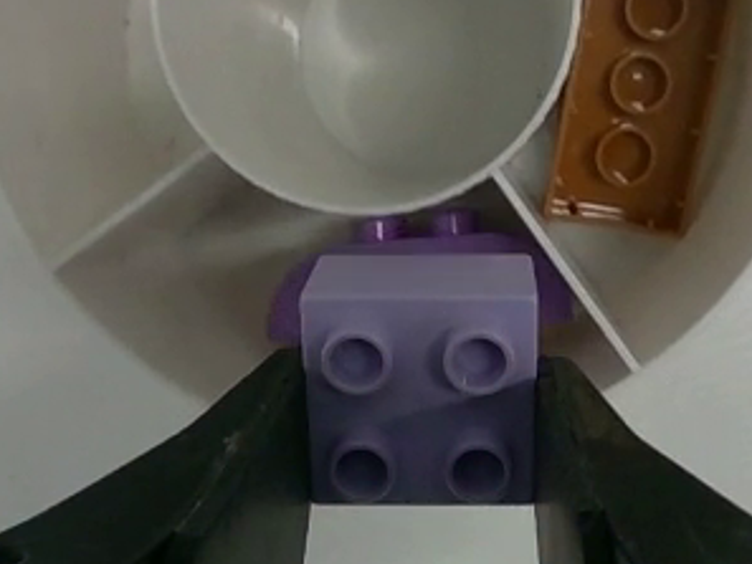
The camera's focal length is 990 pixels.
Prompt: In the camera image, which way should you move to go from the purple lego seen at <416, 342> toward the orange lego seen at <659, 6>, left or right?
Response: Right.

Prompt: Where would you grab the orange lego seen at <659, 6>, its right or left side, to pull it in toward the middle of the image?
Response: Left.

